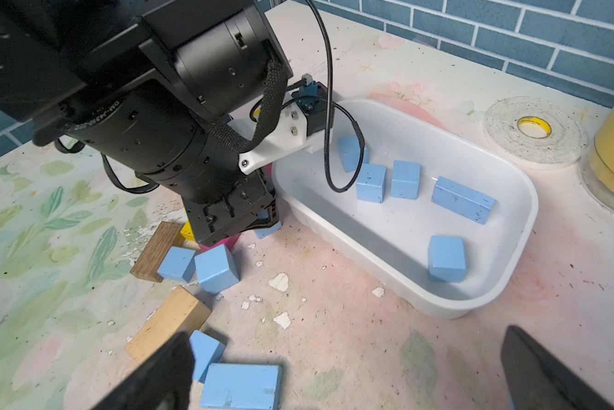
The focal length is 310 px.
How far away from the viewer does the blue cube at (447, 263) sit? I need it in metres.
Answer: Somewhere near 0.287m.
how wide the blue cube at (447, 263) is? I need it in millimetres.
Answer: Close to 34mm.
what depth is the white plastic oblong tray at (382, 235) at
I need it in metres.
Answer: It's roughly 0.344m from the lens.
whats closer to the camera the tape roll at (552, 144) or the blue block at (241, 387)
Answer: The blue block is closer to the camera.
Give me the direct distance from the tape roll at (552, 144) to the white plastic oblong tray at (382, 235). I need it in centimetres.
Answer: Best guess: 25.1cm.
